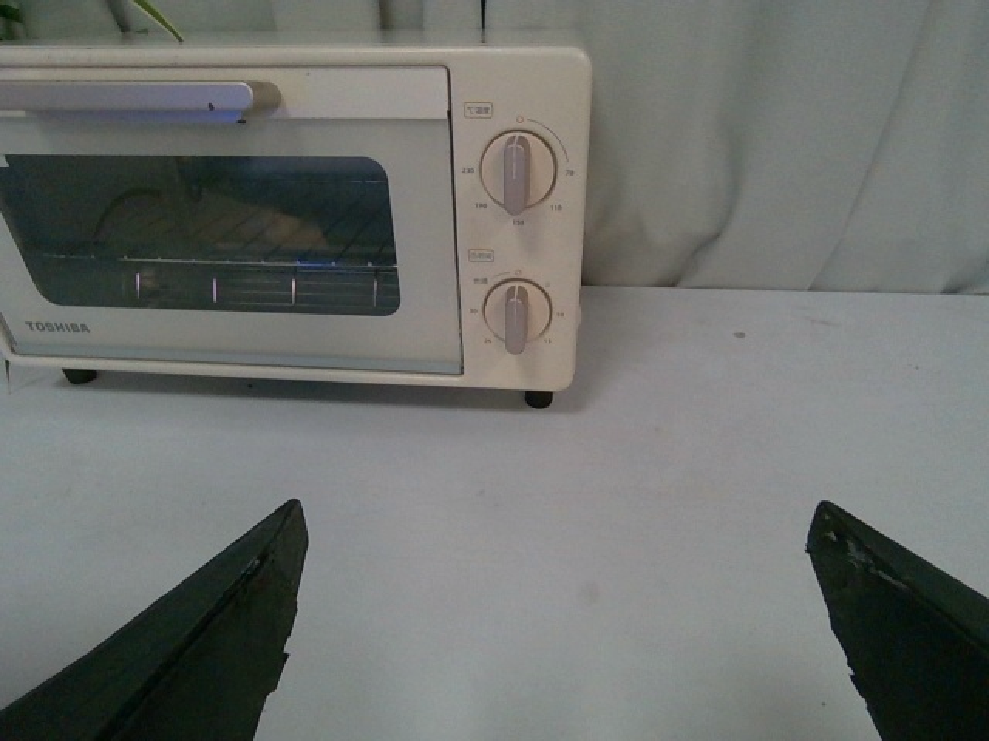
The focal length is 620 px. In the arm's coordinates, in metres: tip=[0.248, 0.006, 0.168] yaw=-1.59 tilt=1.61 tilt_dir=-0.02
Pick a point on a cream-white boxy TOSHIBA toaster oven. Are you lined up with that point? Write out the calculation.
Cream-white boxy TOSHIBA toaster oven: at (308, 331)
Spot straight below the gripper: below the picture
Offset right in the picture ≈ -0.120 m
Offset up in the picture ≈ 0.248 m
Picture right, in the arm's axes = (cos(yaw), sin(yaw)) = (cos(-1.59), sin(-1.59)) = (-0.019, -1.000)
Picture up, in the arm's axes = (-sin(yaw), cos(yaw)) = (1.000, -0.019)
Move = offset right × picture right + offset up × picture up = -0.120 × (-0.019, -1.000) + 0.248 × (1.000, -0.019) = (0.250, 0.115) m
Target = tip + move = (0.248, 0.006) + (0.250, 0.115) = (0.498, 0.121) m
Distance to move = √(0.250² + 0.115²) = 0.275 m
Lined up (within 0.02 m)? 0.275 ≥ 0.02, so no
